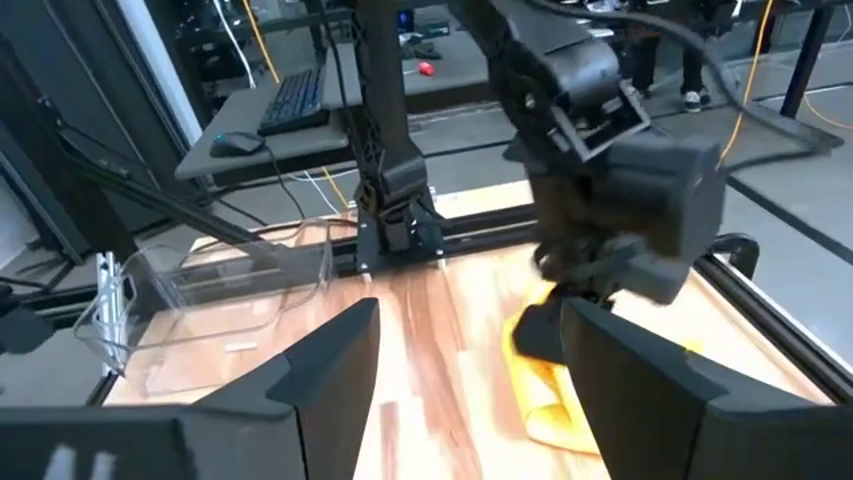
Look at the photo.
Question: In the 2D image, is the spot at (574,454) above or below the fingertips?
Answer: Below.

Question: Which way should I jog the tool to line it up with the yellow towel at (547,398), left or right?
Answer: right

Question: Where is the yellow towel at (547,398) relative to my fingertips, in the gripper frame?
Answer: 3.5 in right / 7.9 in down / 8.1 in forward.

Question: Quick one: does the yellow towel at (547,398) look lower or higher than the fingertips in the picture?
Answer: Lower.

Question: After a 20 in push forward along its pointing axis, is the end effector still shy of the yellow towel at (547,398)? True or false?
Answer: False.

